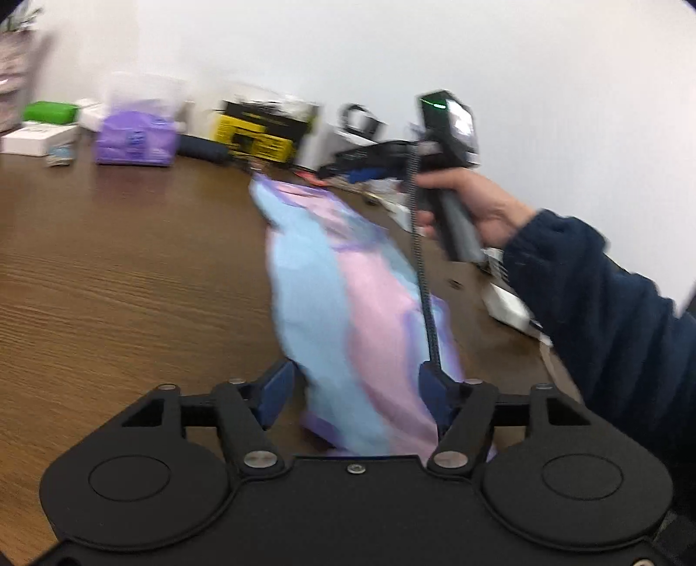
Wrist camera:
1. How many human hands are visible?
One hand
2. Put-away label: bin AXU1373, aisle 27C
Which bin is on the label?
The label says bin AXU1373.
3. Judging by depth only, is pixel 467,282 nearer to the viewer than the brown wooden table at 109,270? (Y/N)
N
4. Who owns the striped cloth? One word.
Unknown
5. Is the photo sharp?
No, the background looks blurry, as if from motion or poor focus.
